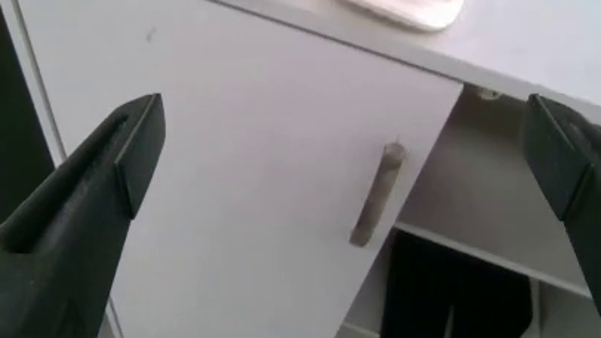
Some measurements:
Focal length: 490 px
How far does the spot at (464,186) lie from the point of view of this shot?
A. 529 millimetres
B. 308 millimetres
A. 529 millimetres
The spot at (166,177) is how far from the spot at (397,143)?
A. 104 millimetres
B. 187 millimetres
B. 187 millimetres
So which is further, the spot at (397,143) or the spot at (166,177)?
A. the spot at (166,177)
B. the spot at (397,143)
A. the spot at (166,177)
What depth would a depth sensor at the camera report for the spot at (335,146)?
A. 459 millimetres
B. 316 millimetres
B. 316 millimetres
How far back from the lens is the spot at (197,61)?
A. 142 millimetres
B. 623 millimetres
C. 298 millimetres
C. 298 millimetres
